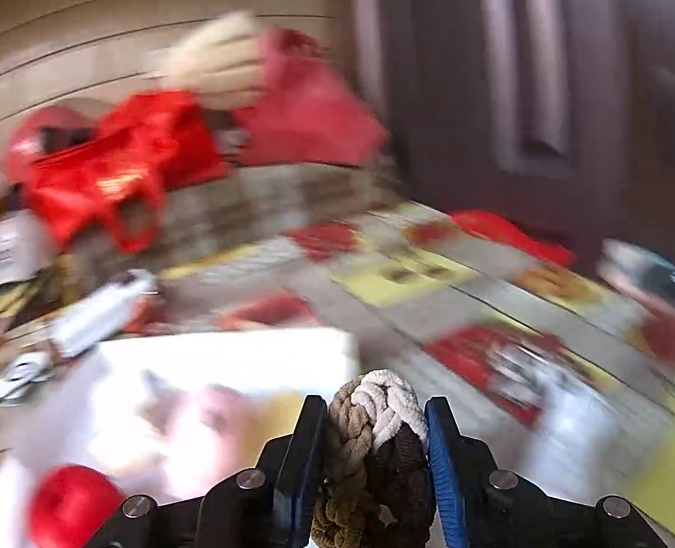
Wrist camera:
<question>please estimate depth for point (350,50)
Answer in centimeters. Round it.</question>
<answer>91 cm</answer>
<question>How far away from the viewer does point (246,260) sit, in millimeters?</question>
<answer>579 mm</answer>
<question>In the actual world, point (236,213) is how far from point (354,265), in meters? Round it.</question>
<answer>0.33 m</answer>
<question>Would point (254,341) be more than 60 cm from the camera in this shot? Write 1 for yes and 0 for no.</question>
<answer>0</answer>
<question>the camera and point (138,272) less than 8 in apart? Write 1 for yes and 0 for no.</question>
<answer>0</answer>
